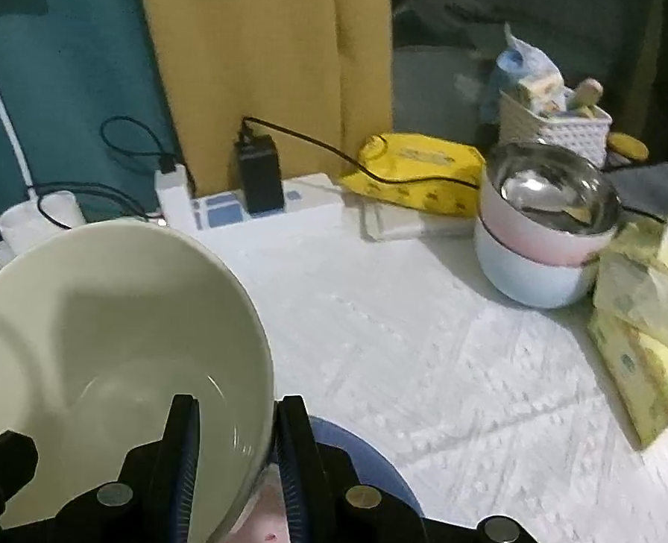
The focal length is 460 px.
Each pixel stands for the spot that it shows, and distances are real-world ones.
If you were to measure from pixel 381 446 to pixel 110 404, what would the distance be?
0.18 meters

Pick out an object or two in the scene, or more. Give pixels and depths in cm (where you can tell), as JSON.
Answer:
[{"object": "blue plate", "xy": [359, 456]}, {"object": "pale green bowl", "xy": [98, 351], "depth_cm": 16.2}]

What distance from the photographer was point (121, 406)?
15.9cm

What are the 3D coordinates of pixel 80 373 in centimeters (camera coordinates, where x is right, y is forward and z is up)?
(-10.0, 15.9, -4.1)

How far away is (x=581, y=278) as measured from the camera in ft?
1.02

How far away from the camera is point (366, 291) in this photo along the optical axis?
1.300 ft

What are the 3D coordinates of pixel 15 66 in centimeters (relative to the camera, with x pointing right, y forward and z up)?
(-29.2, 32.9, 20.4)

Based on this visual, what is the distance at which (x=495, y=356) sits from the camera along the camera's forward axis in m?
0.33

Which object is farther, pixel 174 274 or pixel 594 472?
pixel 594 472

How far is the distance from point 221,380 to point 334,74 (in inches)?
13.75

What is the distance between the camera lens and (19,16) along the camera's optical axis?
11.93 inches

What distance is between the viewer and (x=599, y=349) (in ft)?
1.05

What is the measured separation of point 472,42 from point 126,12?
0.54 m

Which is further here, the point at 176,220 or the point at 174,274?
the point at 176,220

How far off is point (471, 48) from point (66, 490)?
2.543ft

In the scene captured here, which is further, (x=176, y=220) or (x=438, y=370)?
(x=176, y=220)

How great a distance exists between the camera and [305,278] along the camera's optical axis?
0.41 m

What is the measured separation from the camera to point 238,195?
0.47 metres
